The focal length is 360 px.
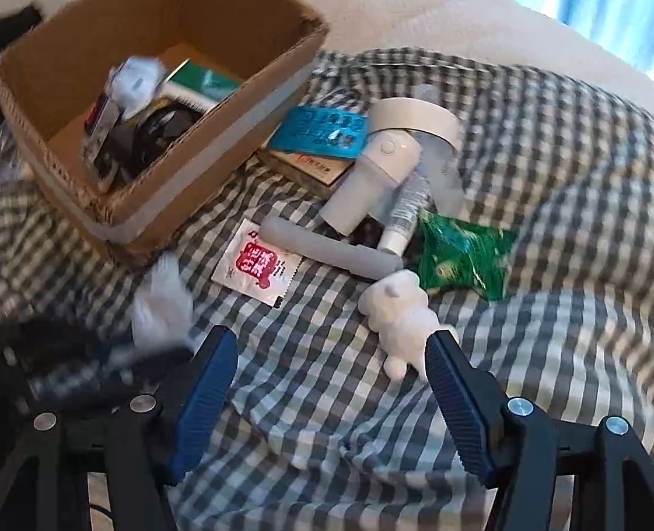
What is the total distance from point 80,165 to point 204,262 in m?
0.198

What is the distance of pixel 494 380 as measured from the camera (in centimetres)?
8.5

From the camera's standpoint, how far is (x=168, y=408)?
7.4cm

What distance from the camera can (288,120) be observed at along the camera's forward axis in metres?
0.320

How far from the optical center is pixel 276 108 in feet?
0.954

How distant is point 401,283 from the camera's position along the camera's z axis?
9.75 inches

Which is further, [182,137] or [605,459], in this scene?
[182,137]

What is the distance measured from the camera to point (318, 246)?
0.928 feet

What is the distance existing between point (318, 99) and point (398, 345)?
265mm

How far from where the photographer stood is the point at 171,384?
0.269ft

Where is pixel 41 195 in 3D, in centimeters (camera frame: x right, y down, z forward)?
(-32.0, -7.1, 30.2)

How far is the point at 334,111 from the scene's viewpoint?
12.60 inches

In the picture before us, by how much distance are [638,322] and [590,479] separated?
0.203 meters

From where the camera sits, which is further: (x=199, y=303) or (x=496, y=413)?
(x=199, y=303)

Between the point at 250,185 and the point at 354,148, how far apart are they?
10.0 centimetres

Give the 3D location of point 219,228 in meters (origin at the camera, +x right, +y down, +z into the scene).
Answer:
(-0.094, -0.031, 0.303)

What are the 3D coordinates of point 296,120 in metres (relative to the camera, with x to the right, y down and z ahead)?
(-0.029, -0.136, 0.319)

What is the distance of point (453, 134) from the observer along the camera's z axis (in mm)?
273

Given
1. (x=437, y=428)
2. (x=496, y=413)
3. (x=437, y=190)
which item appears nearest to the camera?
(x=496, y=413)

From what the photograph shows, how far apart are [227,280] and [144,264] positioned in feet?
0.259

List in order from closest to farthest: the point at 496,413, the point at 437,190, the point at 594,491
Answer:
the point at 594,491 < the point at 496,413 < the point at 437,190

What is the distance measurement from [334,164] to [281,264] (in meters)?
0.097

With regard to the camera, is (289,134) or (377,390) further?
(289,134)
